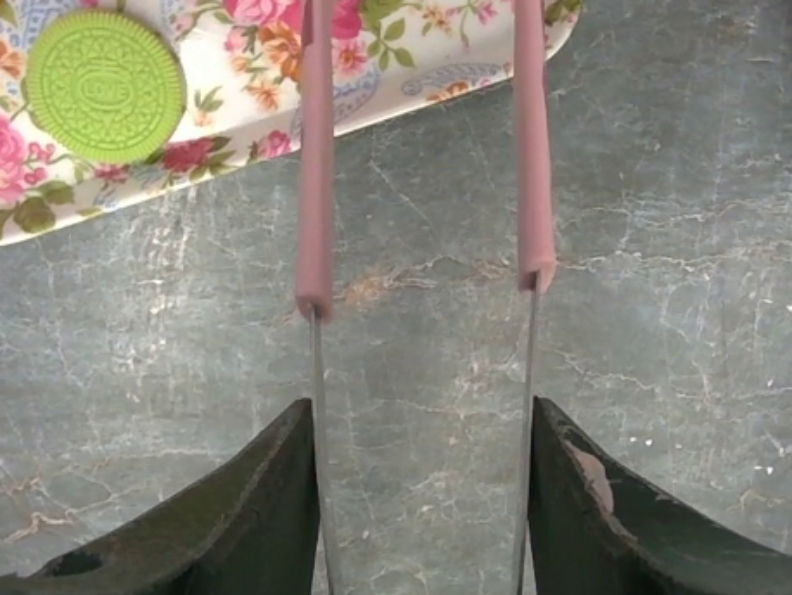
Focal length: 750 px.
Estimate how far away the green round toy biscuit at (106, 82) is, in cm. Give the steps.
True size ≈ 4.4 cm
Edges: (64, 147), (145, 25)
Size in pixels = √((145 - 64)² + (147 - 25)²) = 146 px
Depth = focal length · true size / size in pixels = 750 · 4.4 / 146 = 22.6 cm
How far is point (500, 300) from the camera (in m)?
0.28
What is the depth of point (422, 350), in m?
0.28
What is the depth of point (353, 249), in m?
0.26
